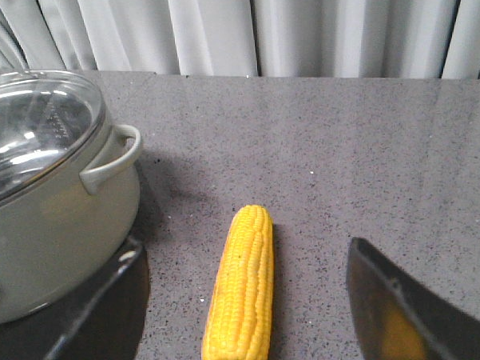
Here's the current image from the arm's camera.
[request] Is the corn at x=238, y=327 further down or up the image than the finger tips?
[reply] Down
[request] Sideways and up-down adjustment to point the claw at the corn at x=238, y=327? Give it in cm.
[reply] left 0.5 / down 13.9
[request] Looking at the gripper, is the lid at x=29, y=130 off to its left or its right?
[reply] left
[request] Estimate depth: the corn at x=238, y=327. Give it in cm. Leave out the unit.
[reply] 27.9
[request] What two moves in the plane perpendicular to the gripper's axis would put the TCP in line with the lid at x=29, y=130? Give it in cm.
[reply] left 25.0 / down 5.8
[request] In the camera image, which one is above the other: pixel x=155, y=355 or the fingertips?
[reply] The fingertips
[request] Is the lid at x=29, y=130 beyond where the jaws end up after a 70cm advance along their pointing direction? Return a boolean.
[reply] False
